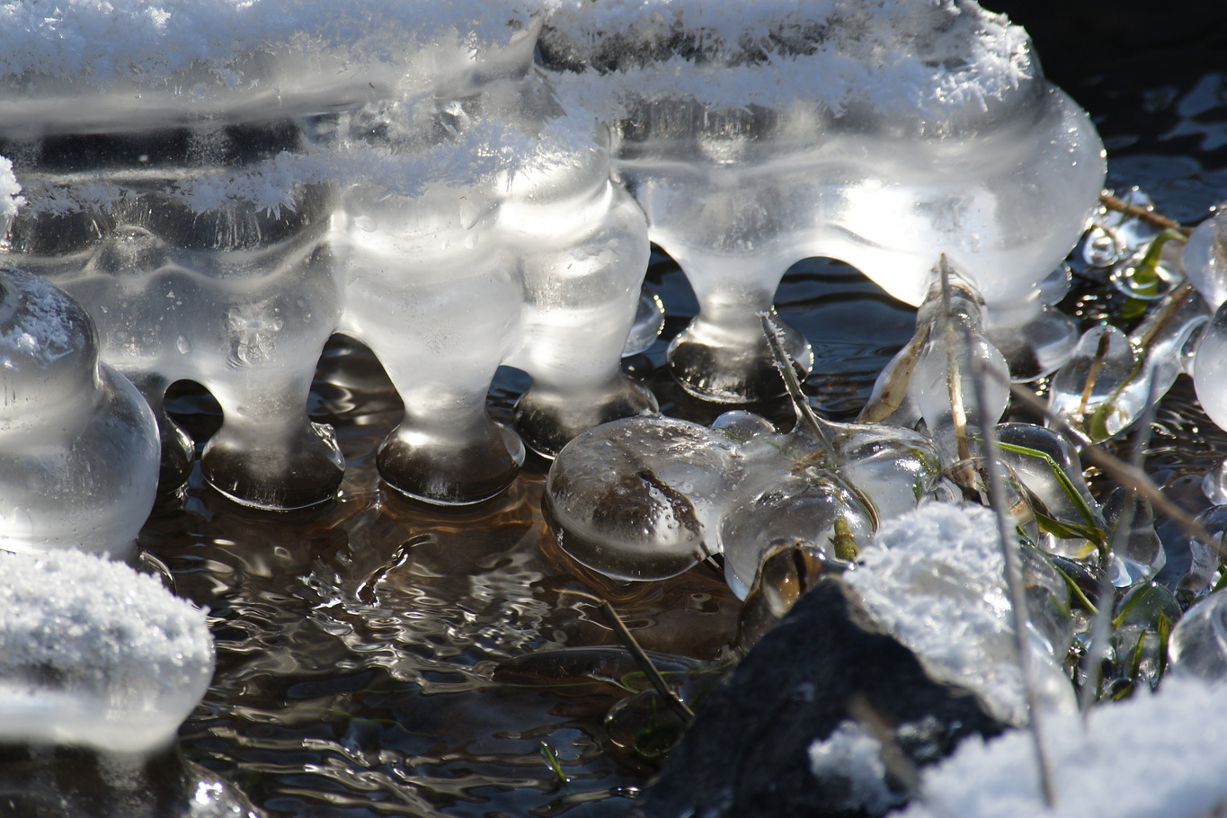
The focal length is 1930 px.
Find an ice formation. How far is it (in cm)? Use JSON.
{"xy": [732, 489], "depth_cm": 44.7}
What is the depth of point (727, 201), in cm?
50.3
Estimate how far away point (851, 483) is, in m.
0.429
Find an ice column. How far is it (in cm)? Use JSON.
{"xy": [829, 137], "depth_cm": 49.4}
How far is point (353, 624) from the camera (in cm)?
44.8
